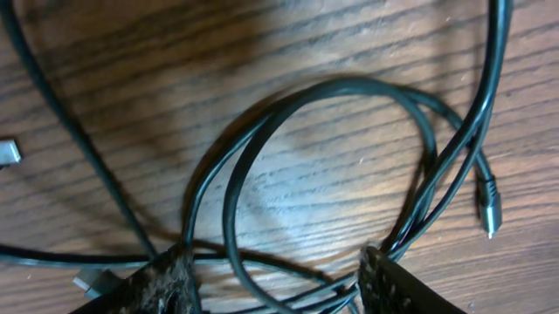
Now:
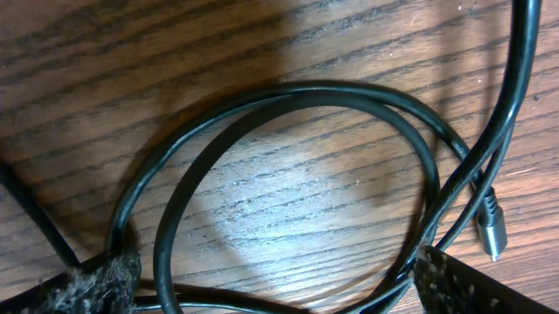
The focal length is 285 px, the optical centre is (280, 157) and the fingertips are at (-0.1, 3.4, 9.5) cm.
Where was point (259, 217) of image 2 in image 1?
[278, 189]
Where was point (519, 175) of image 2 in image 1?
[495, 160]
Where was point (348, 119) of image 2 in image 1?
[355, 107]
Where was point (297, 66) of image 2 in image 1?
[316, 62]
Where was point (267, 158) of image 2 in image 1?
[288, 137]
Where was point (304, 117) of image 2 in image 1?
[320, 104]
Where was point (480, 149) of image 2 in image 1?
[460, 138]
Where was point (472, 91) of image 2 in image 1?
[457, 86]
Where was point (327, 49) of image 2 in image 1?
[341, 49]
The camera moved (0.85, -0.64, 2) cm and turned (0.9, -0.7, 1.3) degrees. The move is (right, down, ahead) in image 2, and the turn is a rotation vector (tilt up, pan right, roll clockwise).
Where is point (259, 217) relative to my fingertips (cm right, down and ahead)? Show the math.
Same point in image 1: (278, 189)
Lens distortion: small
Corrected for the turn = (278, 189) rotated by (-0.9, 0.7, -1.3) degrees = (282, 194)
Disparity in x = 282 - 259 = 23 px
Pixels from centre = 282 - 280 = 2 px
Depth = (focal length × move right - pixels from centre × move ahead) / disparity = (285 × 0.85 - 2 × 2) / 23 = (242.25 - 4) / 23 = 238.25 / 23 = 10.4 cm
Right of the camera = (x - centre x) × depth / focal length = (259 - 280) × 10.4 / 285 = -0.8 cm
Down from the camera = (y - centre y) × depth / focal length = (217 - 157) × 10.4 / 285 = 2.2 cm
Offset = (right, down, depth) - fingertips = (-0.8, 2.2, 10.4) - (-0.1, 3.4, 9.5) = (-0.7, -1.2, 0.9) cm
Would the fingertips close on that exact spot? maybe
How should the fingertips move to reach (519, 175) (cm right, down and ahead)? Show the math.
Same point in image 1: (495, 160)
Lens distortion: small
Corrected for the turn = (495, 160) rotated by (-0.9, 0.7, -1.3) degrees = (501, 160)
Disparity in x = 501 - 519 = -18 px
Pixels from centre = 501 - 280 = 221 px
Depth = (focal length × move right - pixels from centre × move ahead) / disparity = (285 × 0.85 - 221 × 2) / (-18) = (242.25 - 442) / (-18) = -199.75 / (-18) = 11.1 cm
Right of the camera = (x - centre x) × depth / focal length = (519 - 280) × 11.1 / 285 = 9.3 cm
Down from the camera = (y - centre y) × depth / focal length = (175 - 157) × 11.1 / 285 = 0.7 cm
Offset = (right, down, depth) - fingertips = (9.3, 0.7, 11.1) - (-0.1, 3.4, 9.5) = (9.4, -2.7, 1.6) cm
Would the fingertips close on that exact spot? no
